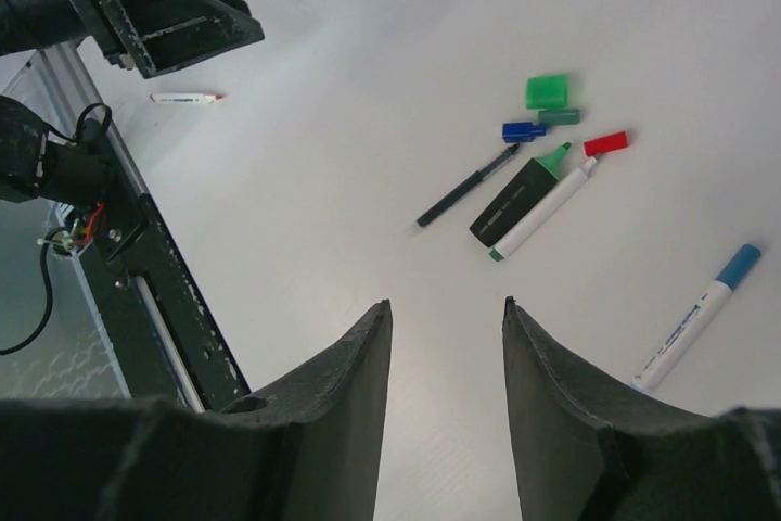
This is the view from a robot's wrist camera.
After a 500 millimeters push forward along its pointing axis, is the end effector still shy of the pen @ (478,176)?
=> No
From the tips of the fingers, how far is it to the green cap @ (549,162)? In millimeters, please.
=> 233 millimeters
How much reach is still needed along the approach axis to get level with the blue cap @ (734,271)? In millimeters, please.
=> 100 millimeters
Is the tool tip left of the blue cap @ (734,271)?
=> Yes
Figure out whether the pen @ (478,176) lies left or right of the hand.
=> Right
